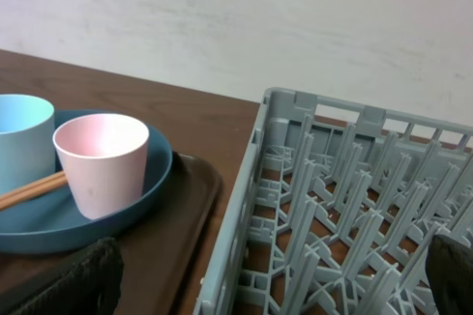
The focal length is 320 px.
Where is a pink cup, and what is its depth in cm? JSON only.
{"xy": [101, 139], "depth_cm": 30.3}
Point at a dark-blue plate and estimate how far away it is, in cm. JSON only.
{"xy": [47, 215], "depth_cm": 28.8}
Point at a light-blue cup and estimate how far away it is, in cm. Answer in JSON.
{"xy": [6, 120], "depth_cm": 29.5}
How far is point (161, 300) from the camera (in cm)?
24.2
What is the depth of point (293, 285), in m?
0.217
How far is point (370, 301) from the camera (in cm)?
21.1
